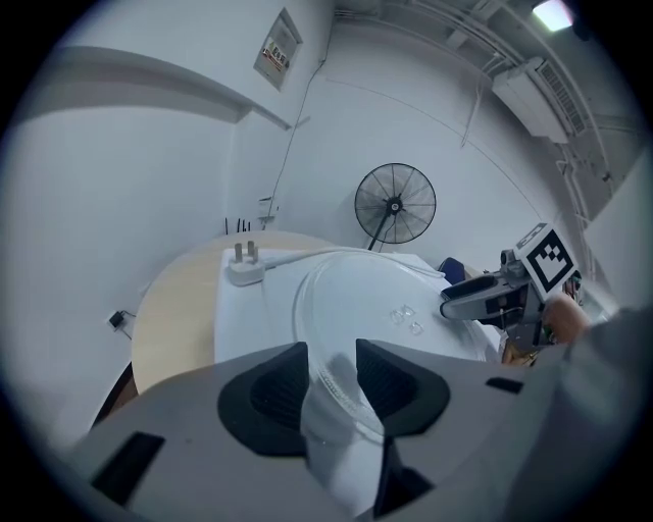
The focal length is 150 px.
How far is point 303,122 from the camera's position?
1255mm

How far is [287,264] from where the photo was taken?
0.190 m

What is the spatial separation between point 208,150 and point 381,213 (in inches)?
59.42

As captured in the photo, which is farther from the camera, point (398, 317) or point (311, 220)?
point (311, 220)

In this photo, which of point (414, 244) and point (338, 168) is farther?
point (414, 244)

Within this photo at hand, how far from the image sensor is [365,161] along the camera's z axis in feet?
4.614

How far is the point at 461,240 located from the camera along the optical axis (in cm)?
164.5

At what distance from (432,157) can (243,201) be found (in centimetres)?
195.4

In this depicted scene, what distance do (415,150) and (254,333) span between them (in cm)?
195.1

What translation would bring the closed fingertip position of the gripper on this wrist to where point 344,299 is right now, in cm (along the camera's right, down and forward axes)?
(0.7, -1.8, 3.9)

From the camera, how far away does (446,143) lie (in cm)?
115.3

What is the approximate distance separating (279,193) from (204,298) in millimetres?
1541

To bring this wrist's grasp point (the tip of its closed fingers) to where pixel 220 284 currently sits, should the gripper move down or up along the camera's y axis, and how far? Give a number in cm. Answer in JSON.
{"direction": "up", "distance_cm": 3.2}

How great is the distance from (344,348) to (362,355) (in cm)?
3.0

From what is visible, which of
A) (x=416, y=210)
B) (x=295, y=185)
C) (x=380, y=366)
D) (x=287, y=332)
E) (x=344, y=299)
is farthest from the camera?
(x=295, y=185)

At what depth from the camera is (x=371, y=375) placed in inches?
3.10

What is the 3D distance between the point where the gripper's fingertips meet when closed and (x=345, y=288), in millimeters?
56

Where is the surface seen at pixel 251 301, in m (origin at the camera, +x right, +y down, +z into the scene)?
(-0.074, 0.036, 0.136)

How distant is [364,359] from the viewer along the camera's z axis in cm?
8.8

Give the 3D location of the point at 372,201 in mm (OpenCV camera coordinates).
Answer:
(424, -605, 1405)

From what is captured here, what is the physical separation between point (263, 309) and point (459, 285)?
293 mm

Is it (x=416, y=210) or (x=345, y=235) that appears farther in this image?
(x=345, y=235)

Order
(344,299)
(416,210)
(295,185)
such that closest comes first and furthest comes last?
(344,299), (416,210), (295,185)

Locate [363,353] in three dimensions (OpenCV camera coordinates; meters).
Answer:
(0.022, 0.058, 0.090)

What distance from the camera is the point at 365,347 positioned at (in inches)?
3.53

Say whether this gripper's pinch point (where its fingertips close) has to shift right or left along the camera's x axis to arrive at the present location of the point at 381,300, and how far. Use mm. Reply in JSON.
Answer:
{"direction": "right", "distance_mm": 48}

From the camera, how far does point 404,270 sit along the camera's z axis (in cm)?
23.1
